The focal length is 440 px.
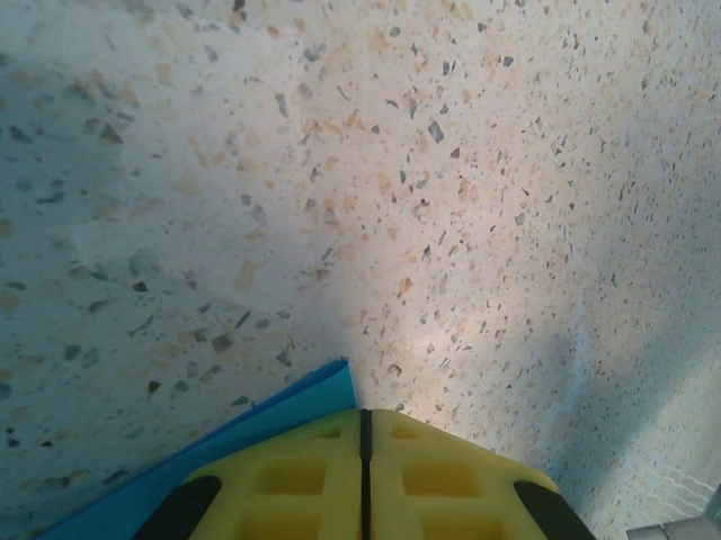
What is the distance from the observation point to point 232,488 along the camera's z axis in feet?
0.197

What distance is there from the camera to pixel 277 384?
0.261 ft

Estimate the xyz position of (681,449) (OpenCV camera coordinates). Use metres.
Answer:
(0.221, 0.124, 0.298)

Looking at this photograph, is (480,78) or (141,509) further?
(480,78)

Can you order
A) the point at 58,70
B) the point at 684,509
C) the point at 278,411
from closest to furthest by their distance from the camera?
1. the point at 58,70
2. the point at 278,411
3. the point at 684,509

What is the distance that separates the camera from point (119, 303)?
0.060m

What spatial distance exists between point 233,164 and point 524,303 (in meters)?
0.094

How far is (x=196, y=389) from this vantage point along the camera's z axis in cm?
7.0

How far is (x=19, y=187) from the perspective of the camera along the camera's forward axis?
0.167 feet

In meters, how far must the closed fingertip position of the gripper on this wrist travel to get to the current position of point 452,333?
0.032

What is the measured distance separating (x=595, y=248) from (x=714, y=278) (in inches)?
6.73

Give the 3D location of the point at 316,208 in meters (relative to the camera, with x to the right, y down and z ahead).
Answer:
(-0.008, -0.011, 0.077)

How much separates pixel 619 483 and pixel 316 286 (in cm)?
23.0

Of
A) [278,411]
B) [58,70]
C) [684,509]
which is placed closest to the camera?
[58,70]

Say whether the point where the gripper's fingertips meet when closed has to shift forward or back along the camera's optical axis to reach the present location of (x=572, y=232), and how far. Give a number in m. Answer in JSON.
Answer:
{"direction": "forward", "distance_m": 0.044}

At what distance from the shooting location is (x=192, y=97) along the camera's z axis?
60mm

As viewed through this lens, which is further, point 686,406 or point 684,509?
point 684,509

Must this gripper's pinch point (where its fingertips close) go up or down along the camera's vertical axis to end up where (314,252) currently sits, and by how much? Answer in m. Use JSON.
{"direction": "up", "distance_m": 0.037}

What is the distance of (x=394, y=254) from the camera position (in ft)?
0.298

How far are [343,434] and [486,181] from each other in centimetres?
6.6

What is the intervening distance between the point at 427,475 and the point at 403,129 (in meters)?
0.062

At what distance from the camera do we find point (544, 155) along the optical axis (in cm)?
11.8

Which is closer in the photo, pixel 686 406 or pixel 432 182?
pixel 432 182

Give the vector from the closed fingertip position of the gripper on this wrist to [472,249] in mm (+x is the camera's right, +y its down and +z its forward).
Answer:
(26, -39, 14)

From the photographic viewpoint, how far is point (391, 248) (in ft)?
0.295

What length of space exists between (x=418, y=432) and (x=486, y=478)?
0.056 ft

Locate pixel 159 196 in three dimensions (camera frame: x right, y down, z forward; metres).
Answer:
(-0.028, -0.010, 0.061)
